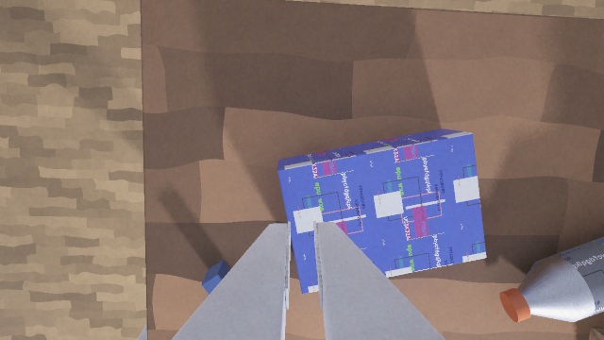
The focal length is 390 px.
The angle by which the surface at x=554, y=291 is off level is 45°.
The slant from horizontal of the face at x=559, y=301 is 32°.
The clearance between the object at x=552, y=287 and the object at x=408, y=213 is 7 cm.
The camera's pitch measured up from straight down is 10°.
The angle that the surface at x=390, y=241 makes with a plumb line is 90°.
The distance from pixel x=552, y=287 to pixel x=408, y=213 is 17 cm.
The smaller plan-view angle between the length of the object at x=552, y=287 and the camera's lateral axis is 20°.
